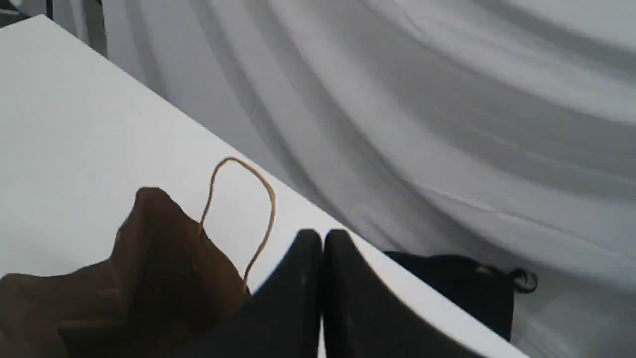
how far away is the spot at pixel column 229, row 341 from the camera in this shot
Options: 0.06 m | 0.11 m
0.06 m
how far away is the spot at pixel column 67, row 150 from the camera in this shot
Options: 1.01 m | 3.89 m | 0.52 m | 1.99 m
0.52 m
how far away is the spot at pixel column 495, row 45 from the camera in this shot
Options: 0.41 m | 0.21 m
0.41 m
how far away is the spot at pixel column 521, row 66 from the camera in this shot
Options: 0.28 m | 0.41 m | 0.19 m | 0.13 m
0.41 m
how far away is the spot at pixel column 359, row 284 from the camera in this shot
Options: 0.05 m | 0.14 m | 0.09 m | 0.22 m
0.09 m
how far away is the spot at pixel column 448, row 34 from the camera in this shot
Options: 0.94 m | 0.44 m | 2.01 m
0.44 m
